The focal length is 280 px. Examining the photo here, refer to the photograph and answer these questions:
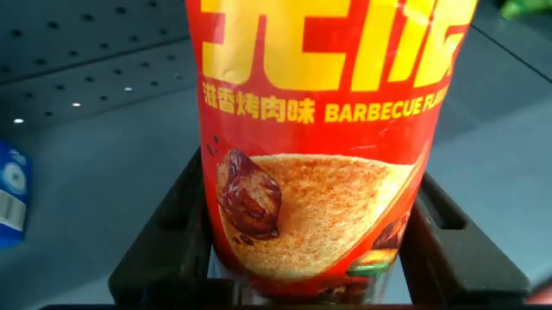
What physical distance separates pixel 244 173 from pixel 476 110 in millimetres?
321

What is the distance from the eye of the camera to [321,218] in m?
0.069

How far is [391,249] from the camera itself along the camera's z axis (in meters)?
0.084

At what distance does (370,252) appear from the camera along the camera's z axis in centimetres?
7.9

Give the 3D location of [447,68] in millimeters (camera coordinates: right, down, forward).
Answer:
(38, -20, 62)

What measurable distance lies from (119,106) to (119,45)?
0.214 feet

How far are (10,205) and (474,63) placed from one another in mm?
478

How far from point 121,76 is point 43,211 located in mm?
130

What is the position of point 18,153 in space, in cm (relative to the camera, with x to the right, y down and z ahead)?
(-20.9, -0.4, 22.4)

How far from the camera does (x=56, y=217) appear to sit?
8.57 inches

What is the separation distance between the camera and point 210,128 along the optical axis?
71 millimetres

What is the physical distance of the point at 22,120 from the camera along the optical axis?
248mm

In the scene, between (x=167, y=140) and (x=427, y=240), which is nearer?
(x=427, y=240)

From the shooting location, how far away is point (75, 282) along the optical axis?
0.194 meters

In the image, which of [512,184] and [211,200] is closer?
[211,200]

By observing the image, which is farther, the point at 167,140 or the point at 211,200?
the point at 167,140

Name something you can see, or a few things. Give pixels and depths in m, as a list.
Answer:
- can [319,155]: 0.062 m

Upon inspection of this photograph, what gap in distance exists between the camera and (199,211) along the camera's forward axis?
0.091 metres
